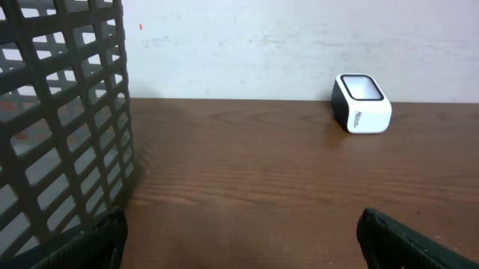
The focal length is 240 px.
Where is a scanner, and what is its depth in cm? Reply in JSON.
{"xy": [361, 104], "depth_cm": 45.3}
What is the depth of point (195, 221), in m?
0.298
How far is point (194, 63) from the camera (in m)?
0.547
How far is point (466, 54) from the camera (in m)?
0.583
